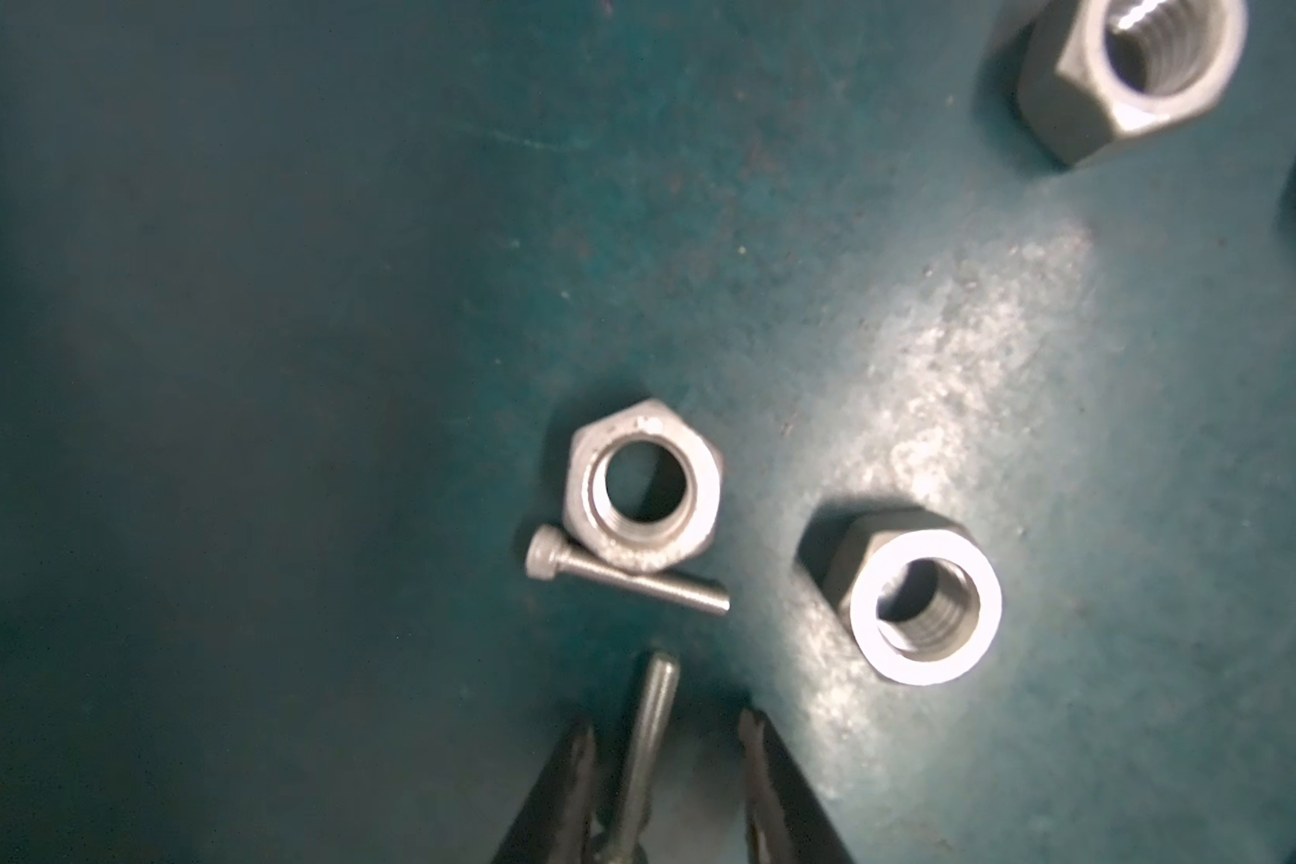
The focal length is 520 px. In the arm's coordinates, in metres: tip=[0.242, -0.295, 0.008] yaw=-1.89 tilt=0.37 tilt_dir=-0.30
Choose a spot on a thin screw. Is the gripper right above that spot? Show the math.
Thin screw: pixel (642, 768)
Where the gripper would land: (666, 754)
Offset right in the picture ≈ -0.004 m
Offset up in the picture ≈ 0.000 m
Picture right, in the arm's axes = (cos(yaw), sin(yaw)) = (cos(-1.89), sin(-1.89)) = (-0.314, -0.949)
Picture up, in the arm's axes = (-sin(yaw), cos(yaw)) = (0.949, -0.314)
Move = offset right × picture right + offset up × picture up = -0.004 × (-0.314, -0.949) + 0.000 × (0.949, -0.314) = (0.001, 0.004) m
Target = tip + move = (0.242, -0.295) + (0.001, 0.004) = (0.243, -0.291) m
Distance to move = √(0.001² + 0.004²) = 0.004 m
Lined up (within 0.02 m)? 0.004 < 0.02, so yes
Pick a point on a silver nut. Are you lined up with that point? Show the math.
Silver nut: pixel (642, 492)
Where the gripper would land: (666, 754)
Offset right in the picture ≈ -0.003 m
Offset up in the picture ≈ 0.045 m
Picture right, in the arm's axes = (cos(yaw), sin(yaw)) = (cos(-1.89), sin(-1.89)) = (-0.314, -0.949)
Picture up, in the arm's axes = (-sin(yaw), cos(yaw)) = (0.949, -0.314)
Move = offset right × picture right + offset up × picture up = -0.003 × (-0.314, -0.949) + 0.045 × (0.949, -0.314) = (0.044, -0.011) m
Target = tip + move = (0.242, -0.295) + (0.044, -0.011) = (0.286, -0.306) m
Distance to move = √(0.044² + (-0.011)²) = 0.045 m
Lined up (within 0.02 m)? 0.045 ≥ 0.02, so no
